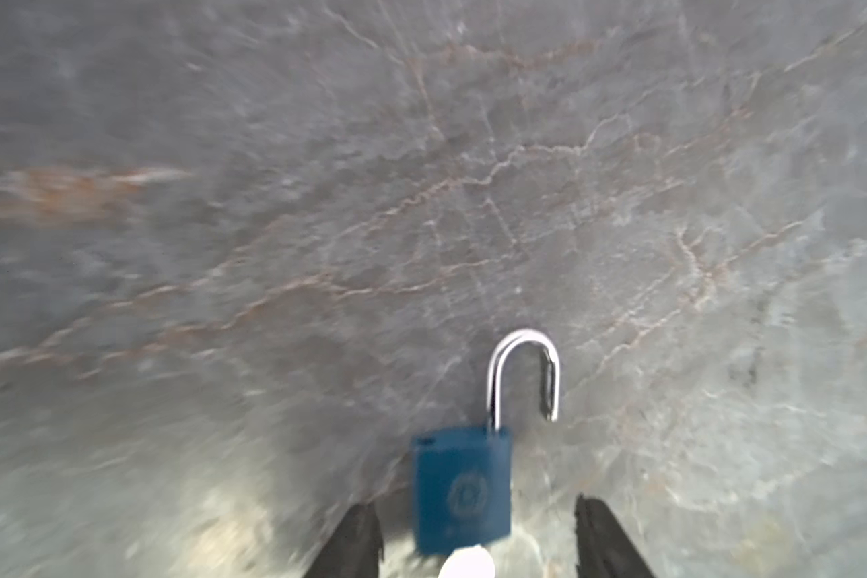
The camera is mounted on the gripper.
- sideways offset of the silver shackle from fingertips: 16 mm to the right
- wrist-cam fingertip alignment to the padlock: 0 mm to the left / 3 mm up
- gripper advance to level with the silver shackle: 39 mm
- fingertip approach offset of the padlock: 17 mm
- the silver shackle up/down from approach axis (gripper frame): 20 mm up
